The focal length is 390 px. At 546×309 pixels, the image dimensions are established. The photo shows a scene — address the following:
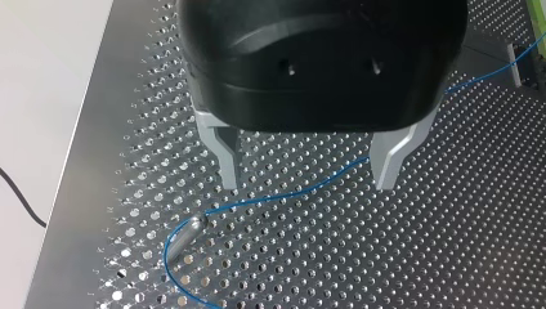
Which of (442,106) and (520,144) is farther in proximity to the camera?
(520,144)

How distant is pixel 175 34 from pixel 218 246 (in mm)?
268

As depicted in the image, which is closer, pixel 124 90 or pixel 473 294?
pixel 124 90

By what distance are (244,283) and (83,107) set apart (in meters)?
0.25

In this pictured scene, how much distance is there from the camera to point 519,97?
0.72m

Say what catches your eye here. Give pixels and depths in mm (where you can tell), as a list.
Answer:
- blue cable [292,195]
- post [186,231]: 273 mm

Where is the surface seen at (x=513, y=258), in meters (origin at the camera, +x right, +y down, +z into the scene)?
(0.346, 0.134, 0.576)

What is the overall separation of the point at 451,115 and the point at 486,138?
74 millimetres

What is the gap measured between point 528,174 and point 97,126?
659 millimetres

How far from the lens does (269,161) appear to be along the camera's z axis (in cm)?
47.6

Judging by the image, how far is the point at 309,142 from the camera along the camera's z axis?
0.51m

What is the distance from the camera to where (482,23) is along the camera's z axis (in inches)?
30.03

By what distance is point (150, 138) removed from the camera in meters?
0.43

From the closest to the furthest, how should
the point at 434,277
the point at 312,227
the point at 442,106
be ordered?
1. the point at 312,227
2. the point at 434,277
3. the point at 442,106

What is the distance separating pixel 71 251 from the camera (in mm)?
363

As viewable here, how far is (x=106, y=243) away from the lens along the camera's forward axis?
1.232 feet

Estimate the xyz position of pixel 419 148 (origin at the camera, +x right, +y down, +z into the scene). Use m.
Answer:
(0.210, -0.027, 0.581)

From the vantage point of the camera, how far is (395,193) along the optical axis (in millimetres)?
533
